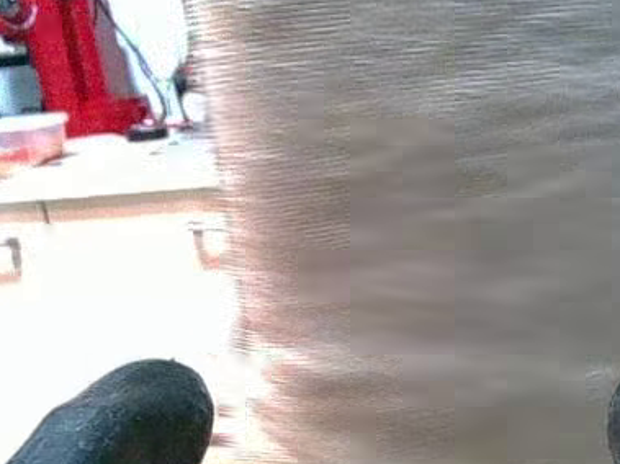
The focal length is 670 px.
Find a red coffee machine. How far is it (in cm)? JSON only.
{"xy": [46, 8], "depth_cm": 95.2}
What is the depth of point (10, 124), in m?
0.82
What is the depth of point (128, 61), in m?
1.02
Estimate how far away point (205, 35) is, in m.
0.17
